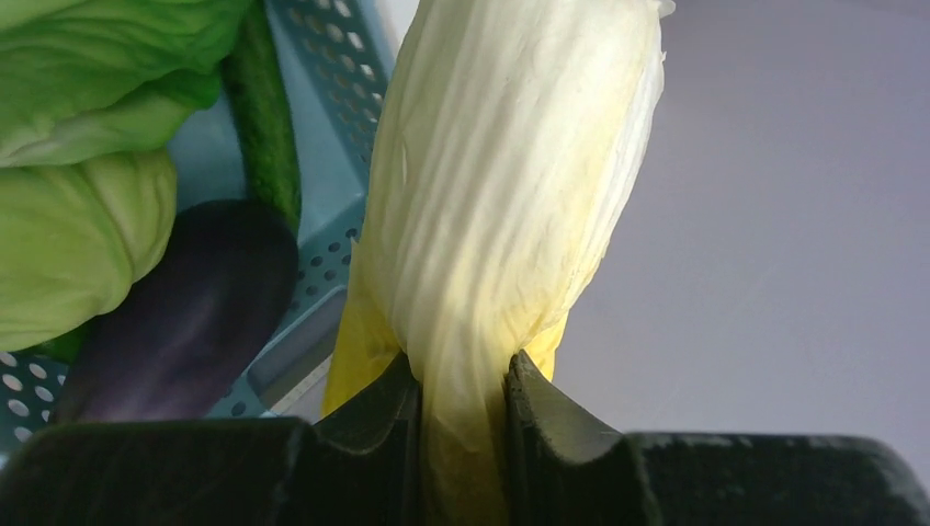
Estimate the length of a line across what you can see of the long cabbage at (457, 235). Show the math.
Real span ≈ 5.7 cm
Edges: (366, 210), (593, 274)
Span in pixels = √((593 − 366)² + (274 − 210)²) = 236 px
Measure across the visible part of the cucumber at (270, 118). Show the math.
Real span ≈ 2.8 cm
Edges: (235, 126), (290, 114)
Span in pixels = √((290 − 235)² + (126 − 114)²) = 56 px
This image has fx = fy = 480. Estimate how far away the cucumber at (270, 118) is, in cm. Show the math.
Depth = focal length × real span ÷ span in pixels = 480 × 2.8 ÷ 56 = 24.0 cm
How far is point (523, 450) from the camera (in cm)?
8.3
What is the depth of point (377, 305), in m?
0.117
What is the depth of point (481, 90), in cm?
9.7
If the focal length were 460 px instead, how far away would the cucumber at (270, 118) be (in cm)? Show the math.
Depth = focal length × real span ÷ span in pixels = 460 × 2.8 ÷ 56 = 23.0 cm
